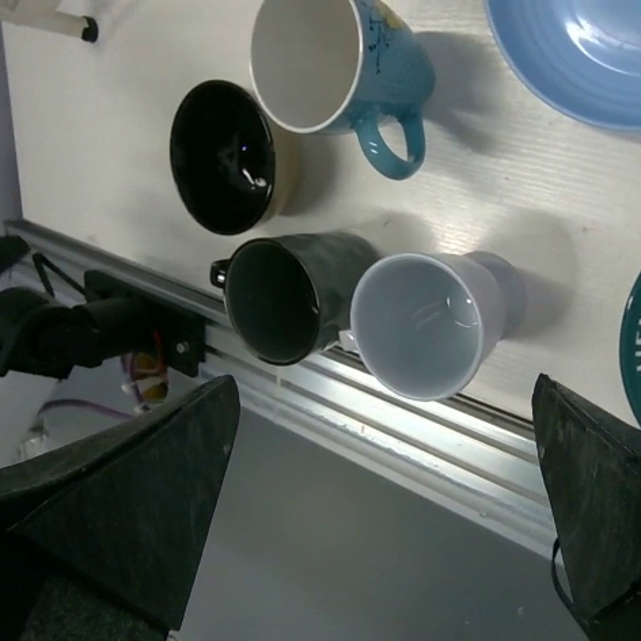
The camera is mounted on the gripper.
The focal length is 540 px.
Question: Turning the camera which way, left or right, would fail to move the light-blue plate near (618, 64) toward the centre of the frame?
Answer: Left.

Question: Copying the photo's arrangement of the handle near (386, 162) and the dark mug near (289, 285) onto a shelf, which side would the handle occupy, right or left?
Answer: Right.

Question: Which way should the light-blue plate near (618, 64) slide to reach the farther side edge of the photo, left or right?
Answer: Left.

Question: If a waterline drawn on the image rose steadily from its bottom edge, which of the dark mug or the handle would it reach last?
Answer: The handle.

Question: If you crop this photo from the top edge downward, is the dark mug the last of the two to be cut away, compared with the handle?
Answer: Yes.

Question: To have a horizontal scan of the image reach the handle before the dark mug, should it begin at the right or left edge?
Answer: Right.

